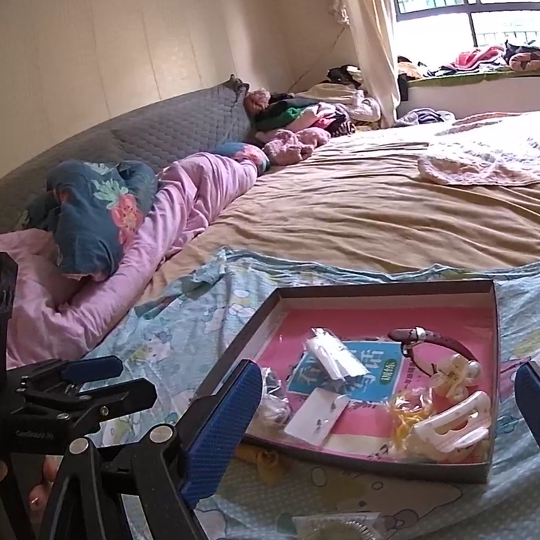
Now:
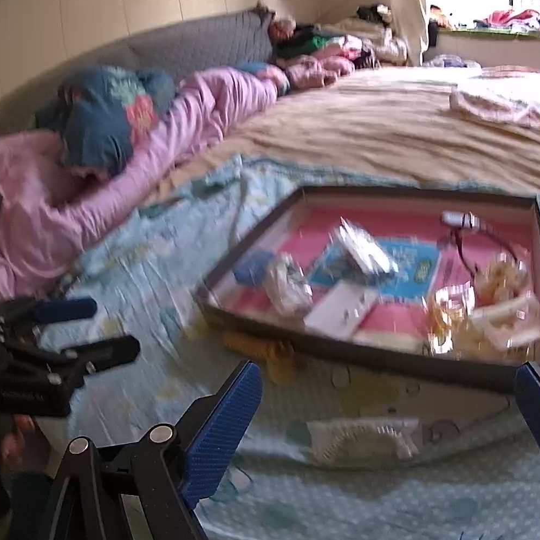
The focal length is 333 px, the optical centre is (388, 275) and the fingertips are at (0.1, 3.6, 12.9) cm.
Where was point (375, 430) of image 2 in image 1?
[344, 523]
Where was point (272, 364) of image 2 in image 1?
[261, 466]
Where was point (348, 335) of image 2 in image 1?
[320, 443]
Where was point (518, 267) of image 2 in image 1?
[470, 364]
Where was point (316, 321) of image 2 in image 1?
[293, 430]
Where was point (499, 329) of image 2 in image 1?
[445, 433]
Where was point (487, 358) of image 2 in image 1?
[438, 459]
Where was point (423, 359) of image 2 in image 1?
[383, 463]
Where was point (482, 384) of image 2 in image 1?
[438, 479]
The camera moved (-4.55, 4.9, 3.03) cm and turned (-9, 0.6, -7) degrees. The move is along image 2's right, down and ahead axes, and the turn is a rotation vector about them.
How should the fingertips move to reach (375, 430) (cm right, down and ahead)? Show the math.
In image 1: (344, 523)
Lens distortion: too large to triangulate
Estimated depth ≈ 18.3 cm
Right of the camera ≈ -0.8 cm
Down from the camera ≈ 9.3 cm
From the fingertips = (right, down, depth) - fingertips = (-0.8, 9.3, 18.3) - (0.1, 3.6, 12.9) = (-0.9, 5.7, 5.4) cm
Is that point where the fingertips would close? no
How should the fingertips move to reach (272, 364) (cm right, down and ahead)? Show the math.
In image 1: (261, 466)
Lens distortion: too large to triangulate
Estimated depth ≈ 23.9 cm
Right of the camera ≈ -8.9 cm
Down from the camera ≈ 6.9 cm
From the fingertips = (right, down, depth) - fingertips = (-8.9, 6.9, 23.9) - (0.1, 3.6, 12.9) = (-9.0, 3.3, 11.0) cm
Is that point where the fingertips would close? no
